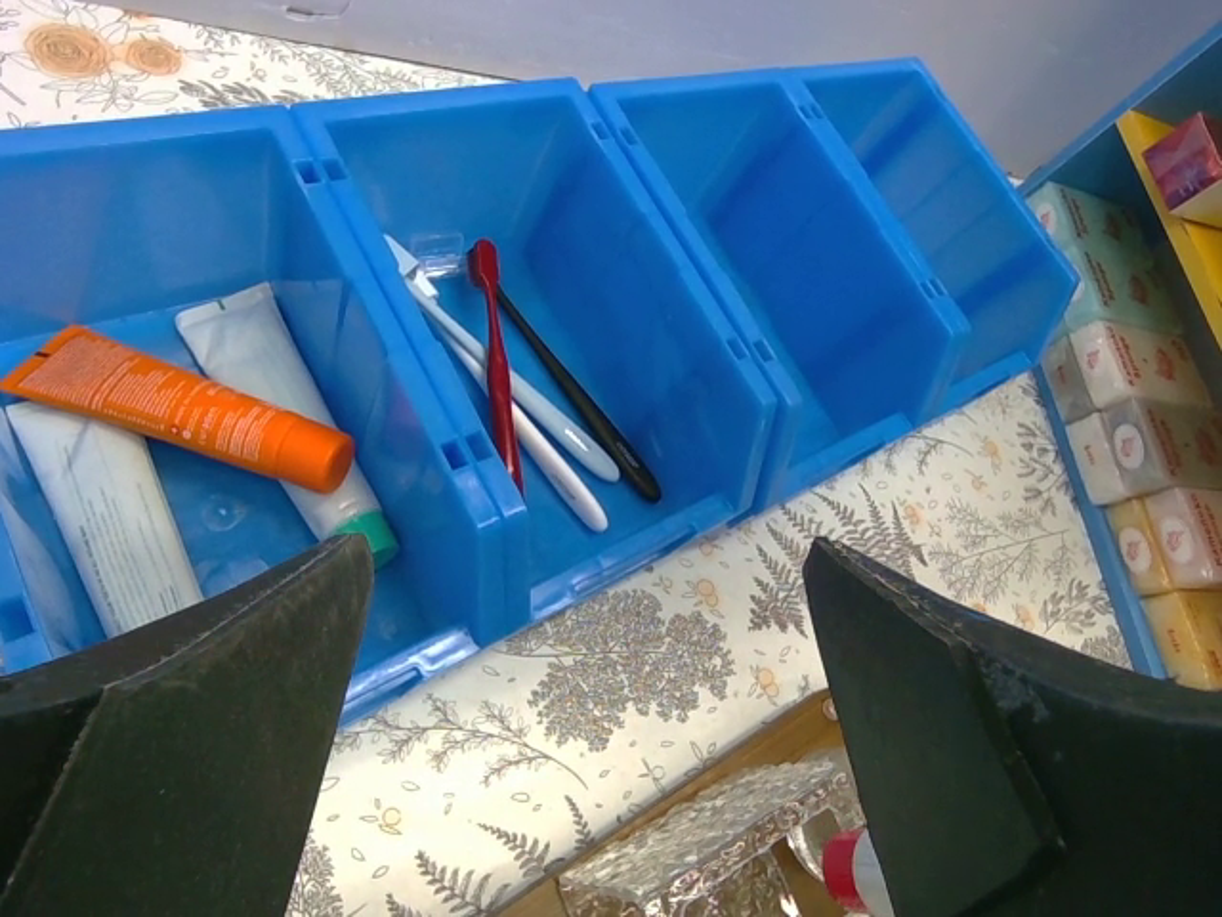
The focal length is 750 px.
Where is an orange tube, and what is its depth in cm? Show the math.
Location: (86, 373)
Opposite edges: (169, 442), (191, 373)
Span in pixels = sqrt((191 - 169)**2 + (442 - 373)**2) = 72 px
Physical span ~ 3.2 cm
Distance from the camera = focal length * physical span / span in pixels = 750 * 3.2 / 72 = 33.3 cm
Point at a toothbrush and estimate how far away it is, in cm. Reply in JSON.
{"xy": [569, 488], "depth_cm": 40.4}
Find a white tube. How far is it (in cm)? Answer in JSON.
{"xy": [96, 472], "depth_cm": 31.3}
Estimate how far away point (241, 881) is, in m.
0.097
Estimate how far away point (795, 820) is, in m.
0.277
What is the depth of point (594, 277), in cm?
41.8
